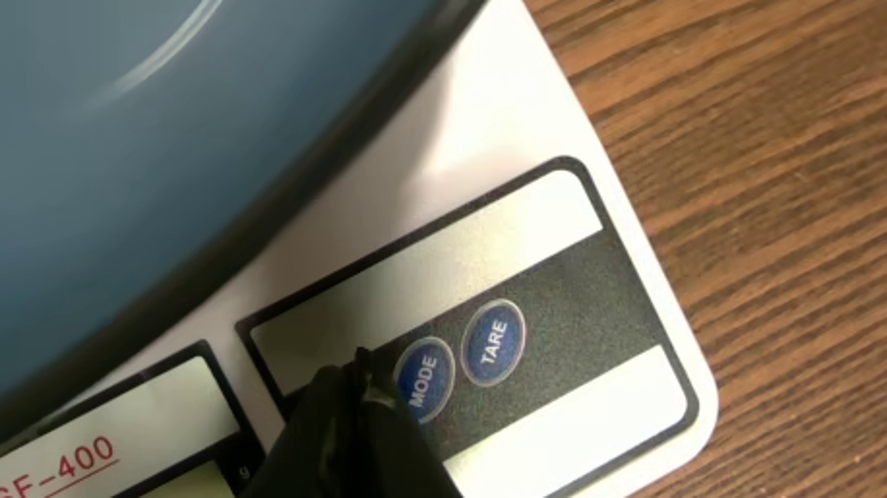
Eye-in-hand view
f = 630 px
(1) need distance the white scale @ [500, 291] to the TARE button @ [496, 332]
[millimetres]
Solution: ~7 millimetres
(2) Tell me how long the TARE button @ [496, 332] is, end to end. [millimetres]
Solution: Looks like 16 millimetres.
(3) What would you say the width of the TARE button @ [496, 332] is? [millimetres]
Solution: Roughly 11 millimetres.
(4) From this vantage point, how far off is the white scale? [millimetres]
Solution: That's 113 millimetres.
